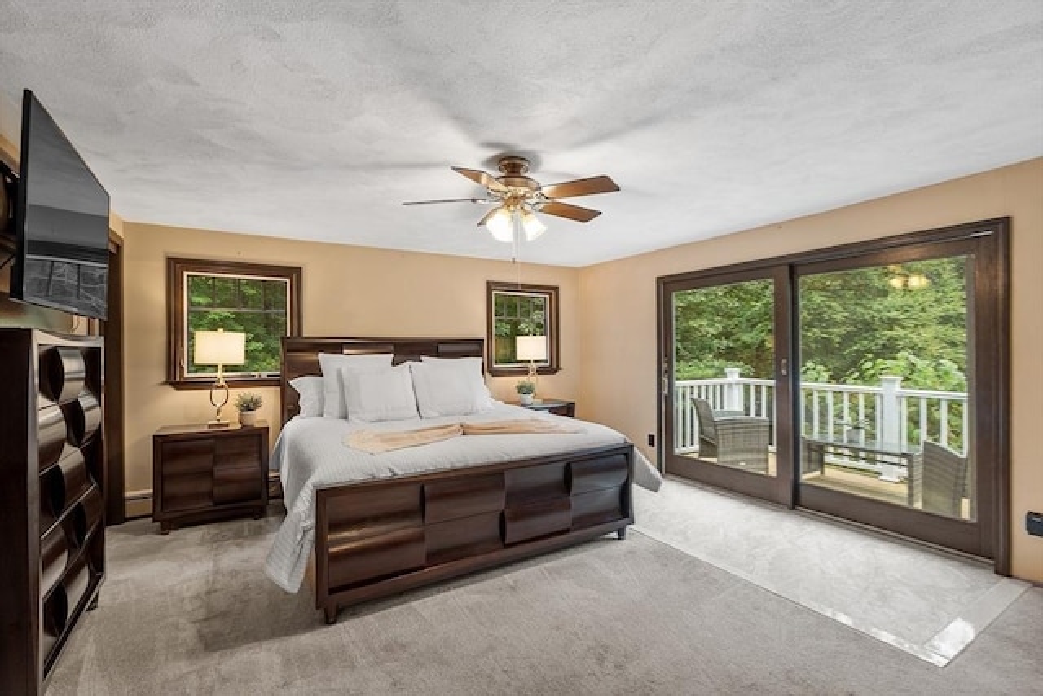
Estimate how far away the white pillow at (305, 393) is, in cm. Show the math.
Edges: (305, 375), (305, 417)
Physical size ≈ 34.3 cm
Apparent size = 417 − 375 = 42 px
Focal length ≈ 480 px
Distance = focal length × physical size ÷ apparent size = 480 × 34.3 ÷ 42 = 392.0 cm
